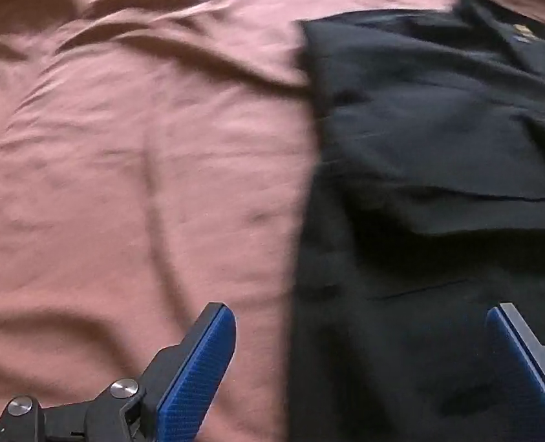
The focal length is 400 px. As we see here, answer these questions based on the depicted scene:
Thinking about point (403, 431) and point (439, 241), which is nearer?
point (403, 431)

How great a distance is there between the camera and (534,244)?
225mm

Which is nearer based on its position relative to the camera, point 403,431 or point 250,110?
point 403,431

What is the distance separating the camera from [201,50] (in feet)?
1.153

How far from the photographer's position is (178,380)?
86mm

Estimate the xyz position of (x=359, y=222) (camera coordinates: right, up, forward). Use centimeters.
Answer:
(5.3, -0.1, 23.7)

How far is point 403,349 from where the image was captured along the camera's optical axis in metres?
0.194

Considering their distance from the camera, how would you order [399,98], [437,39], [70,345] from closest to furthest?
[70,345] < [399,98] < [437,39]

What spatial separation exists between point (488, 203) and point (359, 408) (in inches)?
6.45

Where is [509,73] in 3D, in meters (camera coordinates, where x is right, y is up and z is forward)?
(0.233, 0.151, 0.328)

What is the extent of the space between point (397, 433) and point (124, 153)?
26.4cm

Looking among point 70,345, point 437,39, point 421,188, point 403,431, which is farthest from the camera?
point 437,39

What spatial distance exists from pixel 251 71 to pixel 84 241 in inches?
7.97

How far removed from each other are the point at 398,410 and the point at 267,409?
66mm

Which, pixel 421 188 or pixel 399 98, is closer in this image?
pixel 421 188

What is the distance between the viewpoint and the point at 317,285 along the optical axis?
21.3 centimetres

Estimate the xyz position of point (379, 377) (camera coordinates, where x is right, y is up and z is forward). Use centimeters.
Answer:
(4.9, -7.8, 17.9)

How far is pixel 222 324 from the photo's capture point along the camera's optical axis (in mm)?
114

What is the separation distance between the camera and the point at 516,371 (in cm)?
7.9

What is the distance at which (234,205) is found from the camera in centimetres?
26.6

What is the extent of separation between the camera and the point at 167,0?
420mm

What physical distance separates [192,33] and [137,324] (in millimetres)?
308

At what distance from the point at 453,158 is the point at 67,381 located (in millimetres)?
294
